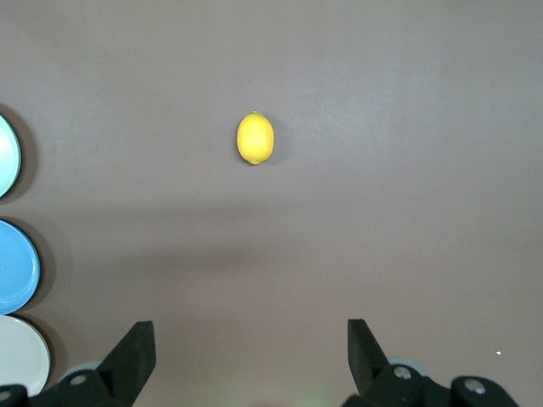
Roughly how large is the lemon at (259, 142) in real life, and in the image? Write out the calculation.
Actual size ≈ 7.2 cm
Opposite edges: (240, 123), (271, 154)
Apparent size = √((271 - 240)² + (154 - 123)²) = 44 px
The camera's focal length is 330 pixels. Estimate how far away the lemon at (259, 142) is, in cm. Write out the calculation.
Depth = focal length · actual size / apparent size = 330 · 7.2 / 44 = 54.0 cm
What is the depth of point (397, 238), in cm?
62.8
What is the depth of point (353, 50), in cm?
57.5
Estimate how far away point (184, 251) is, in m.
0.64
